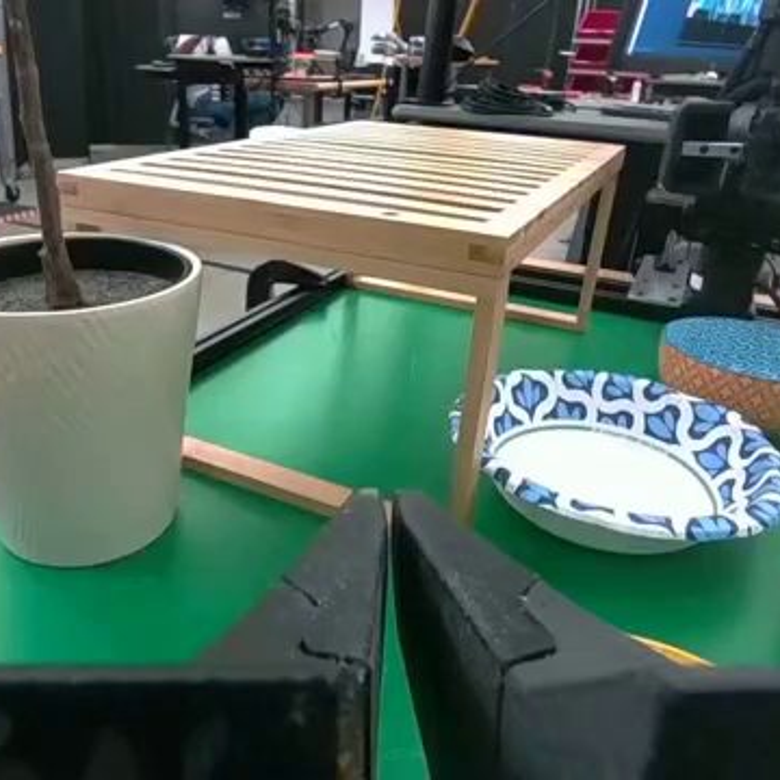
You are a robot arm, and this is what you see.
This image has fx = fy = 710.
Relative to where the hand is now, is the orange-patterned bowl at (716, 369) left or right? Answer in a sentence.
Horizontally, the orange-patterned bowl at (716, 369) is offset from the gripper to the right.
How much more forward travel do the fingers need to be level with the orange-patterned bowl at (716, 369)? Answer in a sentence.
Along the tool axis, the orange-patterned bowl at (716, 369) sits beyond the tool tip by 34.1 cm.
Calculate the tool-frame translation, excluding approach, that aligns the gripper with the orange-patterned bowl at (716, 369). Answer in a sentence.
The in-plane displacement from the gripper axis to the orange-patterned bowl at (716, 369) amounts to 24.5 cm right and 8.3 cm down.
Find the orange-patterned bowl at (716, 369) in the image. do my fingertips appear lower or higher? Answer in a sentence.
In the image, the fingertips appear lower than the orange-patterned bowl at (716, 369).
